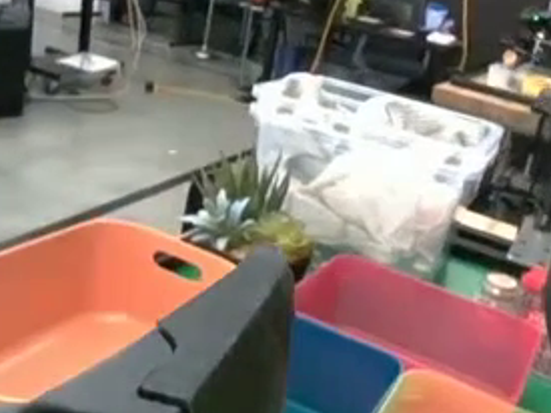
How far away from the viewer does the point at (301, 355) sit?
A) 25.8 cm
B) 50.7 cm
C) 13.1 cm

B

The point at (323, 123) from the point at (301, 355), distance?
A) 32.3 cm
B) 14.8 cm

A

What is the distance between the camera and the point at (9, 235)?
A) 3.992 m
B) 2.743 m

B

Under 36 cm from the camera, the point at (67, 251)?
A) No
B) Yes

A

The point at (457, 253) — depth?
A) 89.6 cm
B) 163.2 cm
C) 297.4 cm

A

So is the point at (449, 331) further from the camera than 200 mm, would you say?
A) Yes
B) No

A

